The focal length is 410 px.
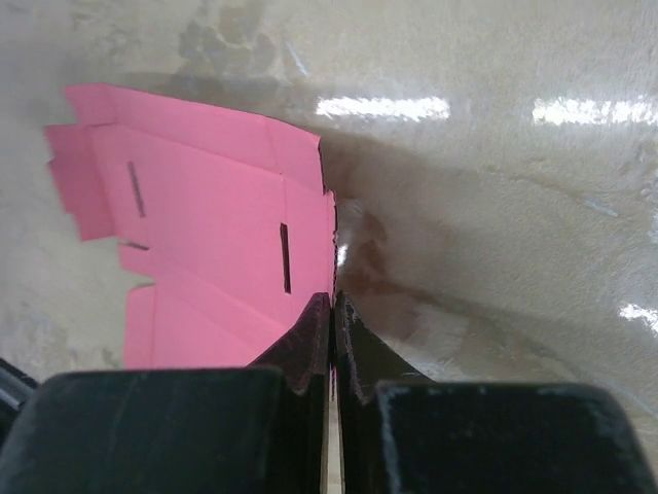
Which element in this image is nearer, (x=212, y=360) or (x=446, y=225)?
(x=446, y=225)

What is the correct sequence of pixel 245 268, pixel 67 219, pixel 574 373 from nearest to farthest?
pixel 574 373
pixel 245 268
pixel 67 219

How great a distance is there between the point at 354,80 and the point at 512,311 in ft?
0.369

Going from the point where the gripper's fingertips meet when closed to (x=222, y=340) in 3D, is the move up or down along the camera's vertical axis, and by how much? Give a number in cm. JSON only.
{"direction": "down", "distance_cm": 3.3}

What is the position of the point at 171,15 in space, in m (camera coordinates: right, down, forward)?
(-0.090, -0.128, 0.216)

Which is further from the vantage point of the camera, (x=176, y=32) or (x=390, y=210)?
(x=176, y=32)

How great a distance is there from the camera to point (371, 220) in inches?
6.95

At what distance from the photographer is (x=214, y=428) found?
0.031m

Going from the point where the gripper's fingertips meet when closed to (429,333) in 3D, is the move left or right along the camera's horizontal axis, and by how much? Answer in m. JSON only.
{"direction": "right", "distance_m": 0.041}

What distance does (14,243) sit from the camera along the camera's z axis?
1.200ft

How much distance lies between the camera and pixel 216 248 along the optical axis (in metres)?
0.221

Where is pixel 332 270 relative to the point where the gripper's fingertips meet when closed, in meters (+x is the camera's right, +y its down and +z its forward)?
(0.000, -0.011, 0.019)

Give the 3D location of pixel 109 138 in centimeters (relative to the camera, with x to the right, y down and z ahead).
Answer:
(-13.2, -6.7, 23.3)

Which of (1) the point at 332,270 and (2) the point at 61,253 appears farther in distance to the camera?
(2) the point at 61,253

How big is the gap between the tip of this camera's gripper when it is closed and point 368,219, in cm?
4.6

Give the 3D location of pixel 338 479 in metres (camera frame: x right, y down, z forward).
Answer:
(0.000, 0.041, 0.073)

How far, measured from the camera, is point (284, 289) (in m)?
0.197

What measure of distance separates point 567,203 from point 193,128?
6.69 inches

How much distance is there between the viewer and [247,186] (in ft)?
0.639

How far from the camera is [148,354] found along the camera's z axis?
0.281m

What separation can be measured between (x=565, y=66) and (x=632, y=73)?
0.019 m

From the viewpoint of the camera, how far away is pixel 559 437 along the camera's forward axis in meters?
0.030

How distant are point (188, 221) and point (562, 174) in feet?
0.605

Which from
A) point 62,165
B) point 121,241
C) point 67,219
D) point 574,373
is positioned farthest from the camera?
point 67,219

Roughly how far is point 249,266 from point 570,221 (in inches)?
5.71

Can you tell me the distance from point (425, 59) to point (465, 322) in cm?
10.4

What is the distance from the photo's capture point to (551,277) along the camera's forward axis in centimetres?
14.4
